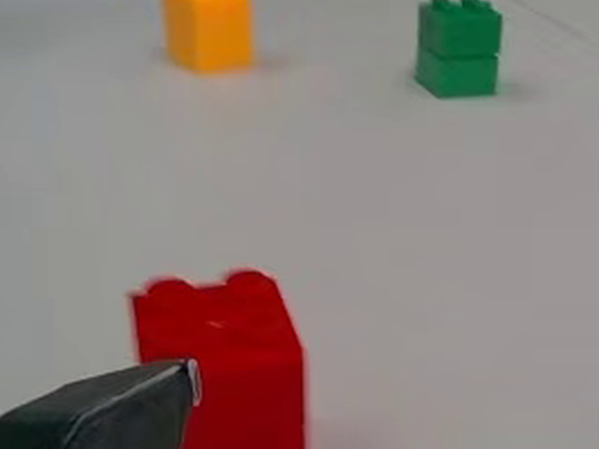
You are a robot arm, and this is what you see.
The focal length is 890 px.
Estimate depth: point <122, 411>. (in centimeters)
About 8.4 cm from the camera.

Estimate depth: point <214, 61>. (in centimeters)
About 45.8 cm from the camera.

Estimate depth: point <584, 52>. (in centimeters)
About 51.1 cm from the camera.

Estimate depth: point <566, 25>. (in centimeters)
About 56.8 cm from the camera.

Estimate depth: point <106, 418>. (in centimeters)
About 8.0 cm from the camera.

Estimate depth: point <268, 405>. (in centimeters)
About 16.9 cm from the camera.

